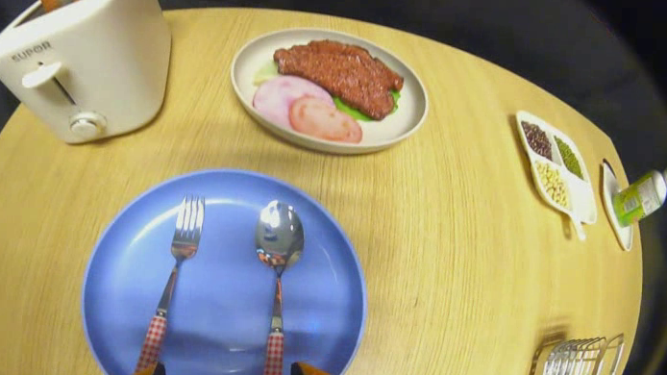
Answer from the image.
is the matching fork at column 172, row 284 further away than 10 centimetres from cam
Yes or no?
yes
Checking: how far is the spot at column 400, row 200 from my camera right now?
28.8 centimetres
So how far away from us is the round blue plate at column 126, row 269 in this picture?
20.0 centimetres
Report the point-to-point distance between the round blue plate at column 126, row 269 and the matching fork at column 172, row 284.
4.4 centimetres
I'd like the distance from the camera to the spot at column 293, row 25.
42.3 centimetres
